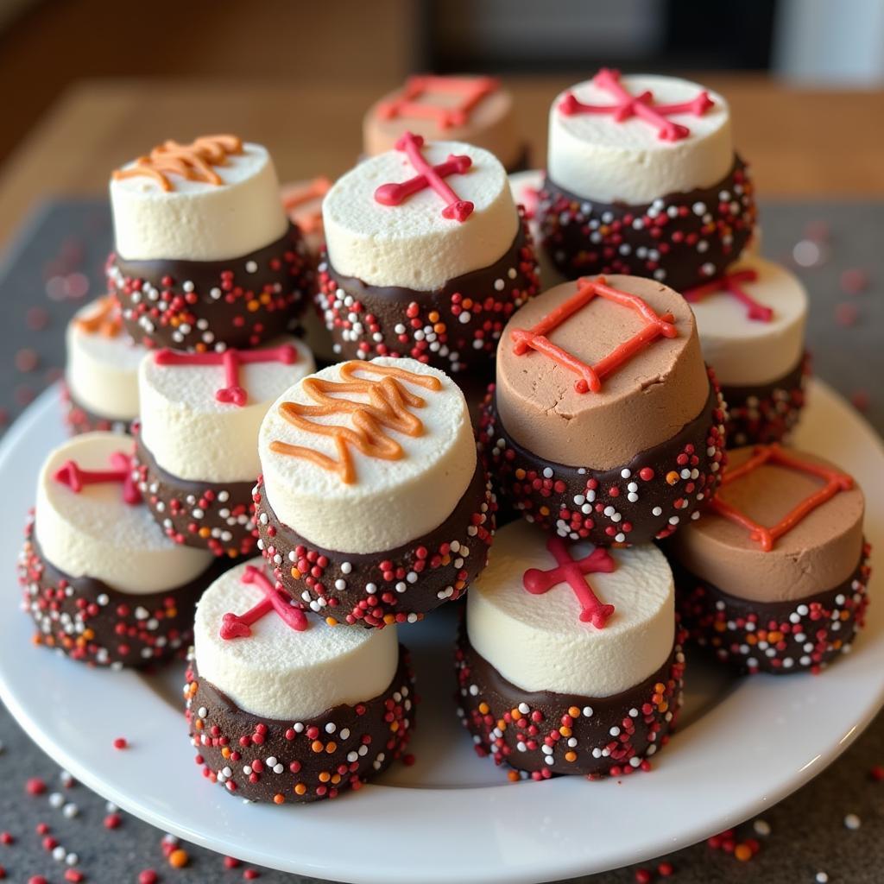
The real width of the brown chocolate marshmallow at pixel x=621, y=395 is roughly three centimetres.
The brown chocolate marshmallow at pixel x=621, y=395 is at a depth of twenty-seven centimetres.
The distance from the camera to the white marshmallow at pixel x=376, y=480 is twenty-five centimetres.
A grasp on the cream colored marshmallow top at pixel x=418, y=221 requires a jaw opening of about three centimetres.
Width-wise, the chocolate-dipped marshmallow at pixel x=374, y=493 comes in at three centimetres.
